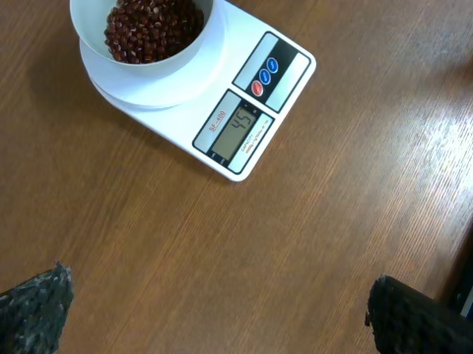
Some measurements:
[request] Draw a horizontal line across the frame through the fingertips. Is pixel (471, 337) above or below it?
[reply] below
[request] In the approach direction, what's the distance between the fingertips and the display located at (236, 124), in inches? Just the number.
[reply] 9.2
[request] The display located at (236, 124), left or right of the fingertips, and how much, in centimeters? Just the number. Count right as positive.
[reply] 1.1
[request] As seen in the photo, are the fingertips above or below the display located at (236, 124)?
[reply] below
